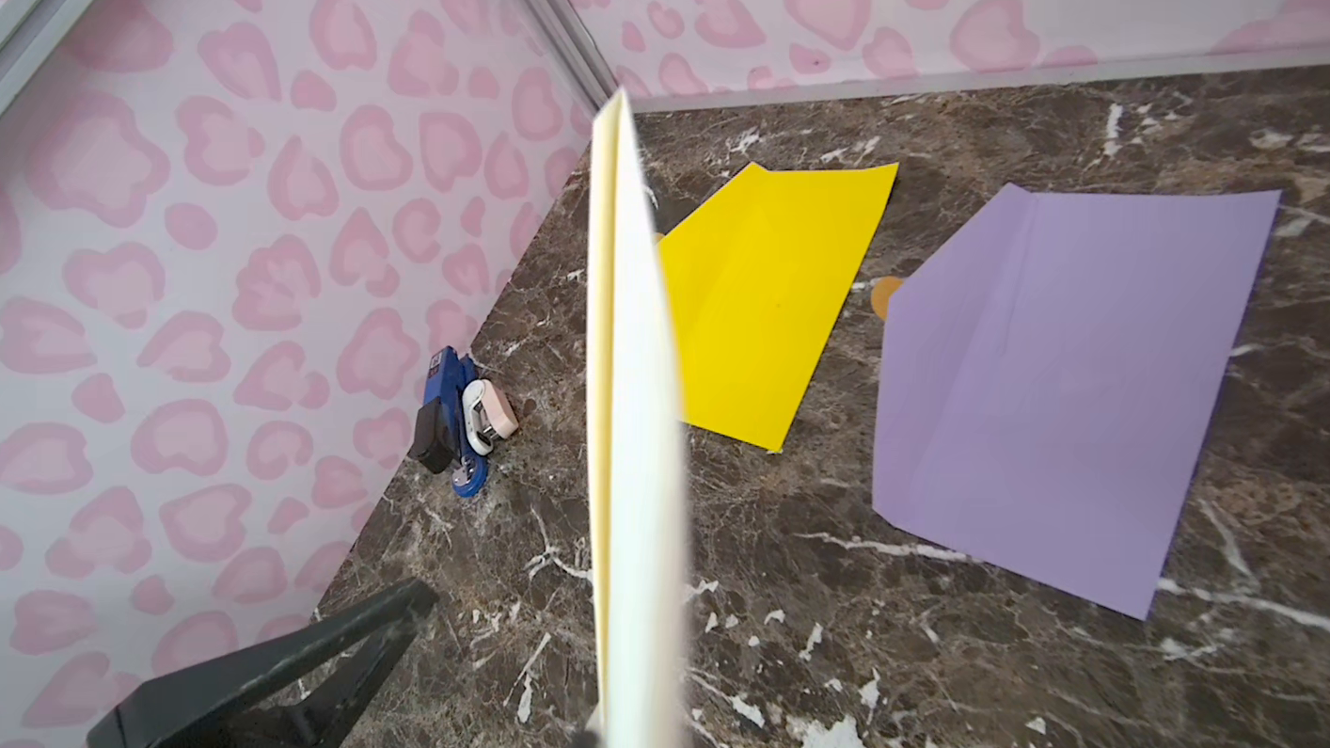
Operator: What would the purple envelope measure tip to tip? I need it in mm. Leave out the unit.
Robot: 218
Operator: What's the range from the camera to the purple envelope? I need it in mm. Leave out the unit.
Robot: 354
